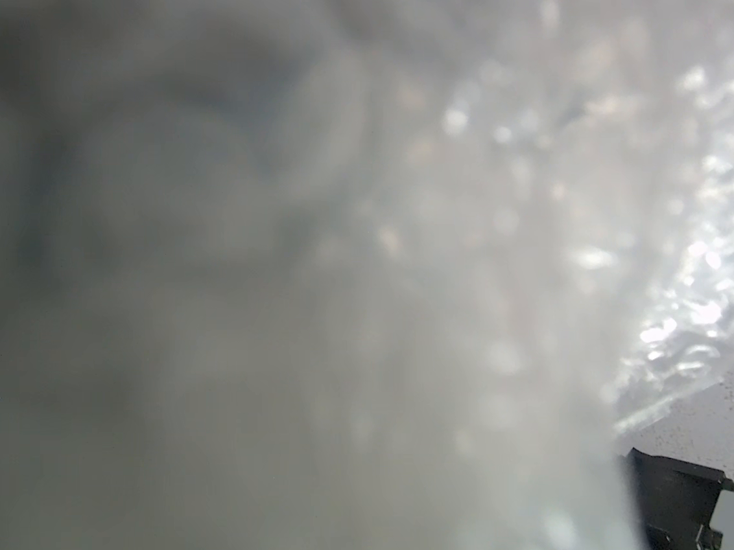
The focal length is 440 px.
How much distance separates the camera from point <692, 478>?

Depth: 33.6 centimeters.

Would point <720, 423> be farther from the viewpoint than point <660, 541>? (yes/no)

yes

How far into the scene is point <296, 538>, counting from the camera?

Maybe 6.1 centimeters.

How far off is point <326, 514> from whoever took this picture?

Roughly 6.3 centimeters.

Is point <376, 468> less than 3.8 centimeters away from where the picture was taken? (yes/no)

no

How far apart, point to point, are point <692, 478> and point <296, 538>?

Approximately 39.0 centimeters.

